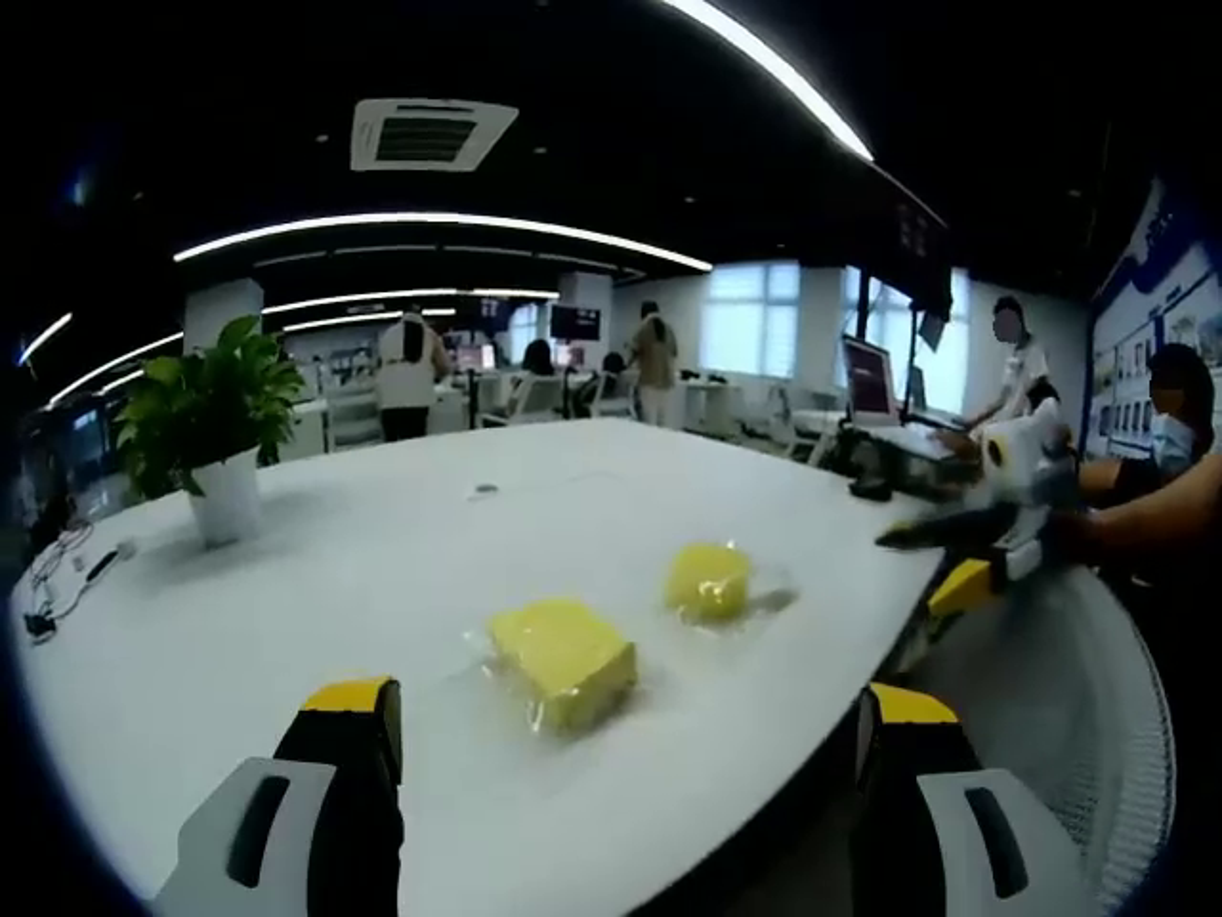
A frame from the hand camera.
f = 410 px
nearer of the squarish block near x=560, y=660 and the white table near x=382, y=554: The squarish block.
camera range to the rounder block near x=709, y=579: 333mm.
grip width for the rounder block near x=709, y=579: 69mm.
